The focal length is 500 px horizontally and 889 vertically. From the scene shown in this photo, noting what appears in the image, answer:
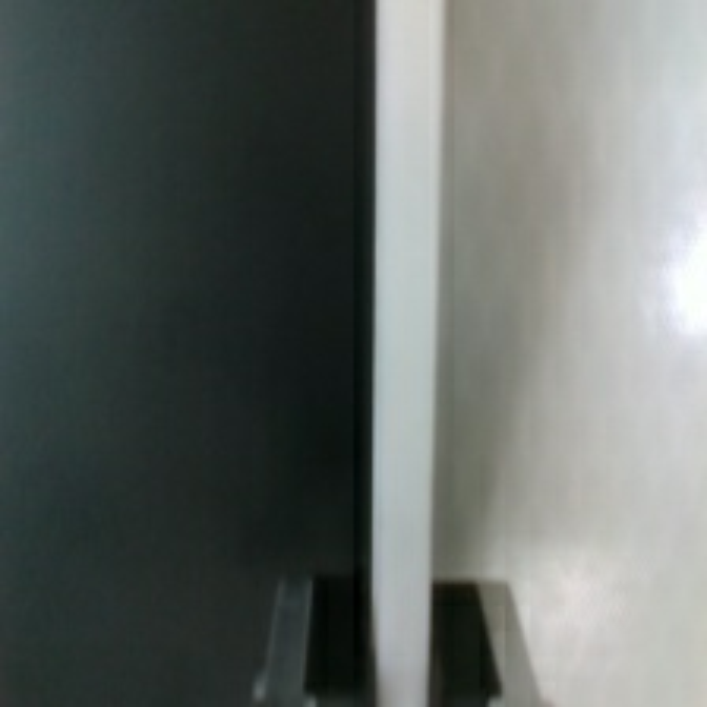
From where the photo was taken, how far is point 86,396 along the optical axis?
0.307ft

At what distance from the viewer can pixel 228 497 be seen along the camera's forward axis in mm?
96

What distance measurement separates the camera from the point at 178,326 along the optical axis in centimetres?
9.2

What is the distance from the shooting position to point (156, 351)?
0.304ft

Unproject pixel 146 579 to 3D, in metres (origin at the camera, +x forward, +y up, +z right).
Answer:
(0.098, -0.026, -0.042)

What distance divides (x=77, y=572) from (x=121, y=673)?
14mm

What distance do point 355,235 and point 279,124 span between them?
0.017 metres

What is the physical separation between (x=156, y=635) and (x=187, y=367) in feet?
0.105

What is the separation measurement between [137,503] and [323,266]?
1.75 inches

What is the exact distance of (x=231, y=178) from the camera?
8.9 centimetres

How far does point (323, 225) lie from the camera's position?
0.090 metres

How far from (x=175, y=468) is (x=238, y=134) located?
38 mm

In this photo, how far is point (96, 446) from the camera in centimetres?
9.5

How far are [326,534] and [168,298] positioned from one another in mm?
39

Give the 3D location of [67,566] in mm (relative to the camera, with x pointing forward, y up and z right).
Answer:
(98, -24, -57)

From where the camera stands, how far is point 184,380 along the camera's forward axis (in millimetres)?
93

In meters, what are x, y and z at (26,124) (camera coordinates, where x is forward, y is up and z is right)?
(0.088, 0.022, -0.058)

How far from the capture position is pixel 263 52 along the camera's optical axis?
0.282 ft
